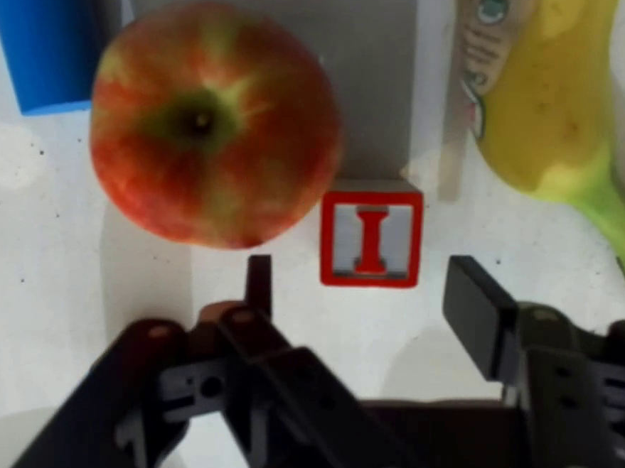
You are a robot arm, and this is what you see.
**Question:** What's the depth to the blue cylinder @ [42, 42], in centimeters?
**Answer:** About 15 cm

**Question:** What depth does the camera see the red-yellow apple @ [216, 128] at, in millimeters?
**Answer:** About 128 mm

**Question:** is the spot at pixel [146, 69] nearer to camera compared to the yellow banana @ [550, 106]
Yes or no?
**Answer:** Yes

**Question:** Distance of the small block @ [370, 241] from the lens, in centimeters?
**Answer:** About 15 cm

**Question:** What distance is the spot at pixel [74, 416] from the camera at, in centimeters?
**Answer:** About 9 cm

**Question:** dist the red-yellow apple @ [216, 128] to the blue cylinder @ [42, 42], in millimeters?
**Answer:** About 67 mm

